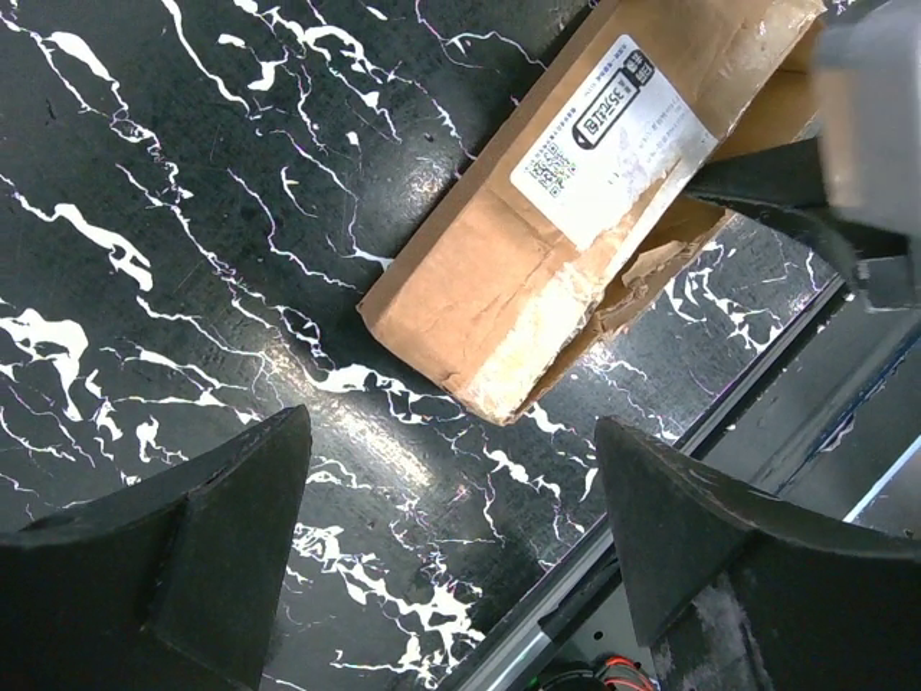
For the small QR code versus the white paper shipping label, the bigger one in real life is the white paper shipping label.
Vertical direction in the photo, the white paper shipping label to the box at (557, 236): down.
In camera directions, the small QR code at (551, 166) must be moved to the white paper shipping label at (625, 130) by 31 mm right, 16 mm up and 3 mm forward.
